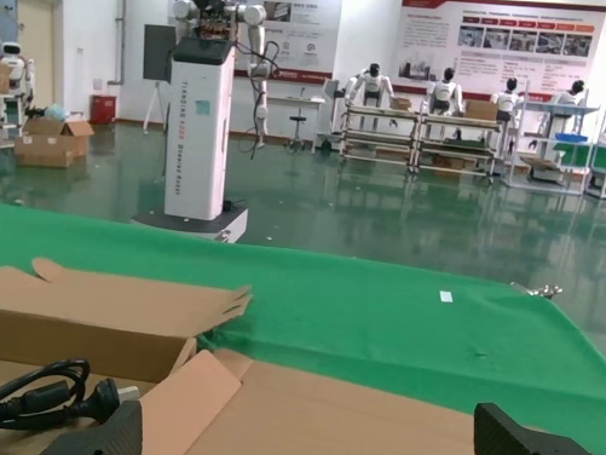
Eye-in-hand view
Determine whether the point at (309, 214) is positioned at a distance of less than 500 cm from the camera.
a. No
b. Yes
b.

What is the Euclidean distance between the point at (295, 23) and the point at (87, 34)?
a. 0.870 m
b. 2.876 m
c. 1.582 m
b.

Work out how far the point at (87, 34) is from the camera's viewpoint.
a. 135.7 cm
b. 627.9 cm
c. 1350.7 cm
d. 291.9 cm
b.

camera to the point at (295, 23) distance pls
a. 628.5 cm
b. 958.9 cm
a.

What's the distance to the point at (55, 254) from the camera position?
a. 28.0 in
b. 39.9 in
a.

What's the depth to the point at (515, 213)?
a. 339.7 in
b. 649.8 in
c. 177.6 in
c.

